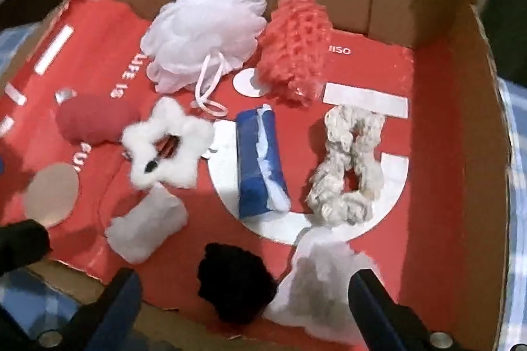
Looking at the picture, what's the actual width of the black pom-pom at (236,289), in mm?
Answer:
Around 40 millimeters
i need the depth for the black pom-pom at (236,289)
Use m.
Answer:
Around 0.148 meters
